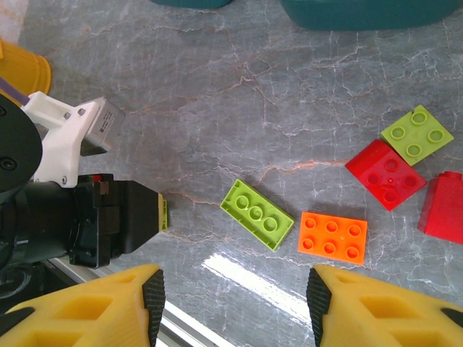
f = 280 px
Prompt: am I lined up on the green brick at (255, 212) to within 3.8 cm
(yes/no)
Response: No.

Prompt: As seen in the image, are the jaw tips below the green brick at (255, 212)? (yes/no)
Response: Yes.

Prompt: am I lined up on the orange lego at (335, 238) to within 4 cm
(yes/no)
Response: No.

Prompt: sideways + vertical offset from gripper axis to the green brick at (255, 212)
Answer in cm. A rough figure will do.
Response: Go 2 cm right and 7 cm down.

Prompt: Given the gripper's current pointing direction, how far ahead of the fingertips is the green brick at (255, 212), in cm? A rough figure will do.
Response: I'd say 14 cm.

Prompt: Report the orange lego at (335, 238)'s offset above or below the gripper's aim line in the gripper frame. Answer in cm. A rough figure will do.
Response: Move 7 cm down.

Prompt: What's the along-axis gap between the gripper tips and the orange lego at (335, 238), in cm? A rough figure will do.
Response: Roughly 10 cm.

